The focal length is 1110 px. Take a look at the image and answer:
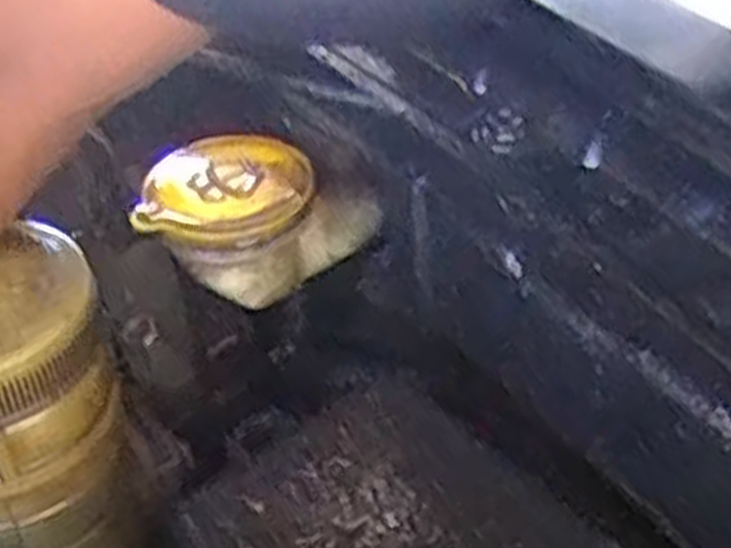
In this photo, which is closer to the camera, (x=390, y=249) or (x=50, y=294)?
(x=50, y=294)

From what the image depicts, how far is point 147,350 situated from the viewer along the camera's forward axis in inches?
17.73

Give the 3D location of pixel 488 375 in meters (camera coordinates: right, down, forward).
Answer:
(0.040, 0.033, 0.363)

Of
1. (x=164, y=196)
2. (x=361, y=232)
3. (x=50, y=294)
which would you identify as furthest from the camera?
(x=361, y=232)

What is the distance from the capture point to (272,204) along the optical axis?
37.8 cm

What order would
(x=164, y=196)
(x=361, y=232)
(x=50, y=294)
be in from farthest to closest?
(x=361, y=232) > (x=164, y=196) > (x=50, y=294)

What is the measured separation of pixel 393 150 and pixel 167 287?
110mm

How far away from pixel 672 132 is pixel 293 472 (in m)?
0.164

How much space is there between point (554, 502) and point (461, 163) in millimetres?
116

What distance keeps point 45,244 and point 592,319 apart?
17.5 centimetres

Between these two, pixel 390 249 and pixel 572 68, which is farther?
pixel 390 249

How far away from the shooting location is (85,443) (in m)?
0.347

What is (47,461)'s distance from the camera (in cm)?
34.1

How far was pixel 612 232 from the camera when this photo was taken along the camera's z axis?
34.8cm

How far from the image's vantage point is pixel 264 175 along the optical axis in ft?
1.280

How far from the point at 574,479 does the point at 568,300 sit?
0.056 m

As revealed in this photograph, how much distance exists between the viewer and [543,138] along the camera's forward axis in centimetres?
35.9

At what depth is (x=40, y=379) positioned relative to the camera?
32.6 centimetres

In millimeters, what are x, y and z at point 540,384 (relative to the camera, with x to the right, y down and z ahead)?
(55, 35, 358)

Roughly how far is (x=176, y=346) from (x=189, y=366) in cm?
1.2

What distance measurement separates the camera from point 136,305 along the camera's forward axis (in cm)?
44.0

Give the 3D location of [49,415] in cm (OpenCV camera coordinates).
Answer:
(-9.7, 4.3, 33.4)
